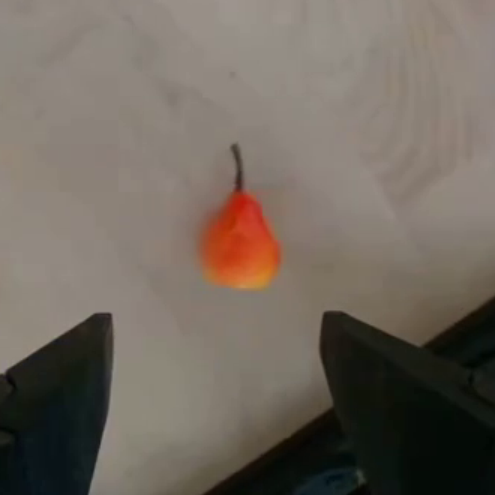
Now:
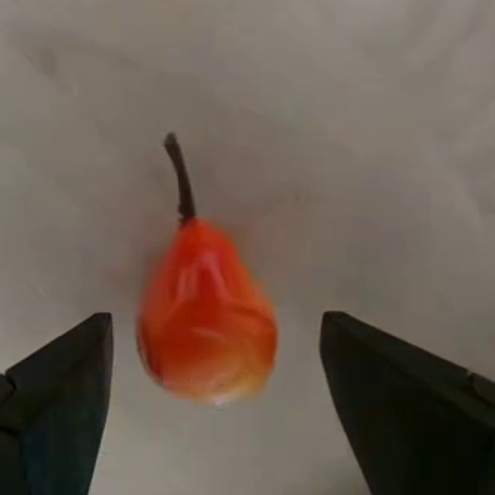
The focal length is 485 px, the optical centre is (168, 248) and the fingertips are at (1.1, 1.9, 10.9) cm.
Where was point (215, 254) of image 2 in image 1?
[252, 207]
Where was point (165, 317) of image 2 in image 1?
[221, 240]
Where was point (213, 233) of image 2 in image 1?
[251, 197]
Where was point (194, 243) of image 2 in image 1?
[242, 201]
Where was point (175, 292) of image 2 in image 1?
[231, 226]
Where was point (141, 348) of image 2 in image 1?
[203, 255]
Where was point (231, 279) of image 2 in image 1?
[260, 218]
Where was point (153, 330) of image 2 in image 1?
[214, 243]
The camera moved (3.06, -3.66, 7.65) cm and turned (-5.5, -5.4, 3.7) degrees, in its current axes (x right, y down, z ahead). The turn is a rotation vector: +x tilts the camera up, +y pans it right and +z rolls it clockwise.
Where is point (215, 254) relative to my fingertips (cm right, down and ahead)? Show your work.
In image 1: (252, 207)
Lens distortion: small
Without the rotation = (252, 207) rotated by (5.5, 5.4, -3.7) degrees = (297, 151)
Shift in y = 151 - 254 = -103 px
Pixels from centre = 151 - 248 = -97 px
Depth = (focal length * move down - pixels from centre * move ahead) / shift = (485 * (-3.66) - (-97) * 7.65) / (-103) = (-1775.1 - (-742.05)) / (-103) = -1033.05 / (-103) = 10.0 cm
Right of the camera = (x - centre x) * depth / focal length = (215 - 168) * 10.0 / 485 = 1.0 cm
Down from the camera = (y - centre y) * depth / focal length = (254 - 248) * 10.0 / 485 = 0.1 cm
From the fingertips = (right, down, depth) - fingertips = (1.0, 0.1, 10.0) - (1.1, 1.9, 10.9) = (-0.1, -1.8, -0.9) cm
Between the fingers? no
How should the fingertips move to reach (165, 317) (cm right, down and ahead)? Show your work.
In image 1: (221, 240)
Lens distortion: small
Without the rotation = (221, 240) rotated by (5.5, 5.4, -3.7) degrees = (266, 188)
Shift in y = 188 - 317 = -129 px
Pixels from centre = 188 - 248 = -60 px
Depth = (focal length * move down - pixels from centre * move ahead) / shift = (485 * (-3.66) - (-60) * 7.65) / (-129) = (-1775.1 - (-459)) / (-129) = -1316.1 / (-129) = 10.2 cm
Right of the camera = (x - centre x) * depth / focal length = (165 - 168) * 10.2 / 485 = -0.1 cm
Down from the camera = (y - centre y) * depth / focal length = (317 - 248) * 10.2 / 485 = 1.5 cm
From the fingertips = (right, down, depth) - fingertips = (-0.1, 1.5, 10.2) - (1.1, 1.9, 10.9) = (-1.2, -0.4, -0.7) cm
Between the fingers? yes
